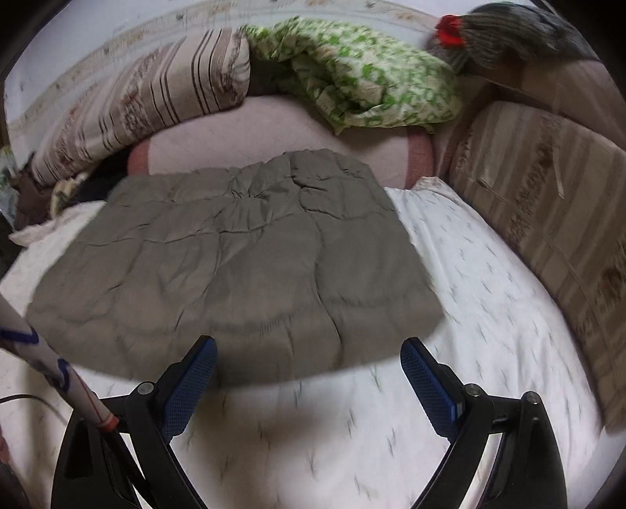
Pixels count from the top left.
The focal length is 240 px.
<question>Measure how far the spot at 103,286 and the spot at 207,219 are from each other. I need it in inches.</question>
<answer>5.4 in</answer>
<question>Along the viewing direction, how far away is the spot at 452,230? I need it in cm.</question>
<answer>40.1 cm</answer>
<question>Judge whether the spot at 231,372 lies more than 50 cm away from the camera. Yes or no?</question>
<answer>no</answer>
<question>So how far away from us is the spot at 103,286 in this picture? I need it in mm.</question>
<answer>174 mm</answer>
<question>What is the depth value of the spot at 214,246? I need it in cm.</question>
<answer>21.8 cm</answer>
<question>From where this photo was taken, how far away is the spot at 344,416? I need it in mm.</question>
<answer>197 mm</answer>
